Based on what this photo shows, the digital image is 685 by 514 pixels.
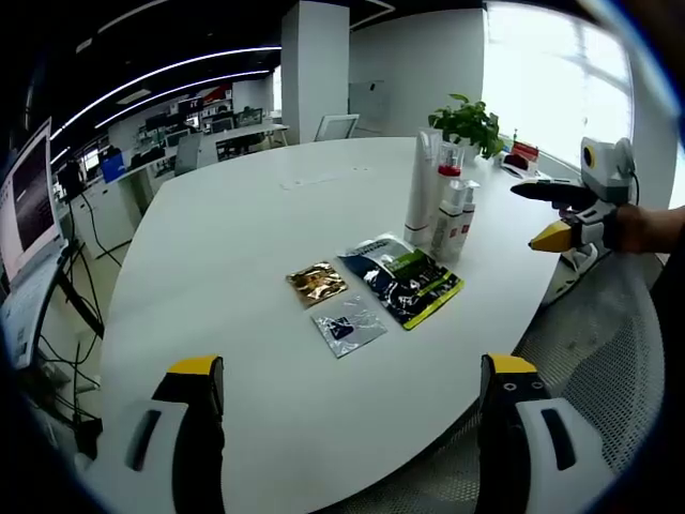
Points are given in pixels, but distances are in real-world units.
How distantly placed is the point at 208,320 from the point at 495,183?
938mm

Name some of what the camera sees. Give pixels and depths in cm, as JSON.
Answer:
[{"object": "table", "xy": [247, 225], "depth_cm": 41.5}, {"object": "potted plant", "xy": [468, 123], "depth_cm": 78.1}]

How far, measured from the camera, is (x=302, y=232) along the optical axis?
0.39m

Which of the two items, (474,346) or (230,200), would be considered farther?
(230,200)

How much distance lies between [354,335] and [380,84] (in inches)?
141.38

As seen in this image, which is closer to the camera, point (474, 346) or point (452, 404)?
point (452, 404)

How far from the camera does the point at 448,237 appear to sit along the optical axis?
0.30 metres

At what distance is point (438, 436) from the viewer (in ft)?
0.47

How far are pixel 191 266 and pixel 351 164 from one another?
598mm

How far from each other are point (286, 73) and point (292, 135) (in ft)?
3.10

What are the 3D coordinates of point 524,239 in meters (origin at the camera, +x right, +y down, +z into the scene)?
(0.400, -0.038, 0.396)

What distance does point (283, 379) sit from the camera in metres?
0.19

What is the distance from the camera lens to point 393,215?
0.44 metres

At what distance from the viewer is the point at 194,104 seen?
10.124ft

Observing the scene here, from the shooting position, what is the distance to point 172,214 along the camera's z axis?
0.47 m

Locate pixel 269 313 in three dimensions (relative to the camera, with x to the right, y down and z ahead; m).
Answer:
(-0.095, 0.069, 0.255)

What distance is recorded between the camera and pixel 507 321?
237mm

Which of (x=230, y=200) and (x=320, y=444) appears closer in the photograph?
(x=320, y=444)
